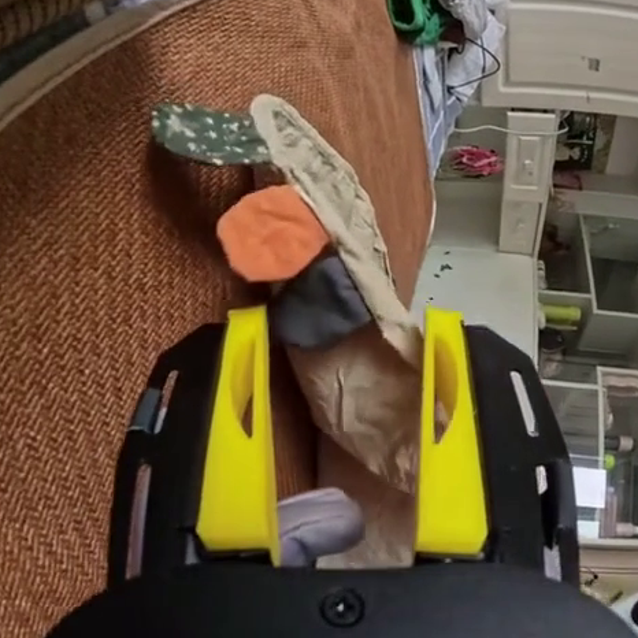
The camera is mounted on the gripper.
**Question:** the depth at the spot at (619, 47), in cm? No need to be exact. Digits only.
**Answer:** 165

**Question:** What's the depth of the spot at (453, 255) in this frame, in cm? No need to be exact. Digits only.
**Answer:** 372

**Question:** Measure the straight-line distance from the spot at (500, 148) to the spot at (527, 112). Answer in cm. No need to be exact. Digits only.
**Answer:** 40

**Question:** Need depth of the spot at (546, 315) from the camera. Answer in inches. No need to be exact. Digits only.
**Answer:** 133

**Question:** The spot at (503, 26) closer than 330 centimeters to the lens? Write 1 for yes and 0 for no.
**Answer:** 1

